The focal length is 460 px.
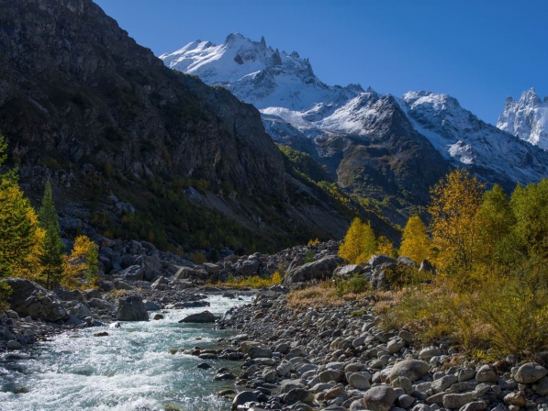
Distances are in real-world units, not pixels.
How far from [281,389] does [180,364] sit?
6.11m

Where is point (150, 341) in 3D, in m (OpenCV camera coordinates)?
(-6.22, 6.84, 23.16)

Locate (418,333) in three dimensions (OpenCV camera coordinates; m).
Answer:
(4.42, 3.93, 14.30)

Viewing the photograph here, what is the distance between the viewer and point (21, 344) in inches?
775

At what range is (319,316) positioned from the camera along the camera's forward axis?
21.8 metres

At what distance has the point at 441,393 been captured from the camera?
34.9 feet

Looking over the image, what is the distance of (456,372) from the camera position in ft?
37.2

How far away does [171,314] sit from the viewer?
34623 mm

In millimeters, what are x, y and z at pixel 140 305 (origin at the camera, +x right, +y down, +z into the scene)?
(-9133, 6899, 31661)

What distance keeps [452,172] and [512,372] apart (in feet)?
61.1

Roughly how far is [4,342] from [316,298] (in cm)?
1536

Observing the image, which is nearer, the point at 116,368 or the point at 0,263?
the point at 116,368

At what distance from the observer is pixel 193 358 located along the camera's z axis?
1912 centimetres

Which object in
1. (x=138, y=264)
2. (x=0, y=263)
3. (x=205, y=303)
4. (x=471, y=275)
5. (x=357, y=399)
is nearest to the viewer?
(x=357, y=399)

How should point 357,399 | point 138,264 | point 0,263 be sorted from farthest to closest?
point 138,264
point 0,263
point 357,399

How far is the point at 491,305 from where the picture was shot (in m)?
12.0

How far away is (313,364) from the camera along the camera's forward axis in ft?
50.9

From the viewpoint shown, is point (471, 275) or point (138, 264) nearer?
point (471, 275)

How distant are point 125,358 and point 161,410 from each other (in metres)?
7.40

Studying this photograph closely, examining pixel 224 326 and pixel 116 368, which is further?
pixel 224 326

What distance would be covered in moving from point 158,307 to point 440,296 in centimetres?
2630

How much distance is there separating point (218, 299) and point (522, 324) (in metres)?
37.8

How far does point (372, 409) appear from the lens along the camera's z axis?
10.8m
